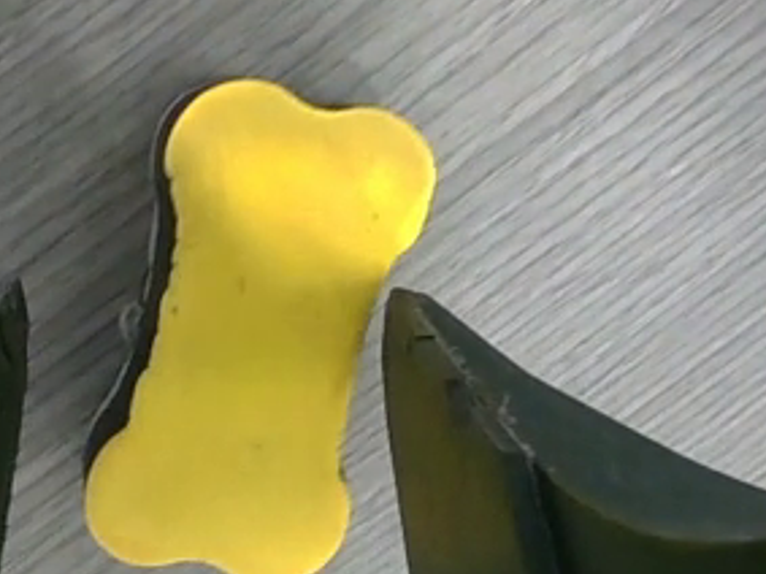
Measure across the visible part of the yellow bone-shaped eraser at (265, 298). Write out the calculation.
Actual size ≈ 6.9 cm
Opposite edges: (203, 565), (311, 104)
Size in pixels = sqrt((311 - 203)^2 + (565 - 104)^2) = 473 px
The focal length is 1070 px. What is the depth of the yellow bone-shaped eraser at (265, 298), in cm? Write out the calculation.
Depth = focal length * actual size / size in pixels = 1070 * 6.9 / 473 = 15.6 cm
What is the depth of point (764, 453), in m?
0.182
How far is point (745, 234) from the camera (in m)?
0.174
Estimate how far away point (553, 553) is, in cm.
7.7
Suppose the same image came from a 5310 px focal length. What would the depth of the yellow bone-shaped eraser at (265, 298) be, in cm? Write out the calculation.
Depth = focal length * actual size / size in pixels = 5310 * 6.9 / 473 = 77.5 cm
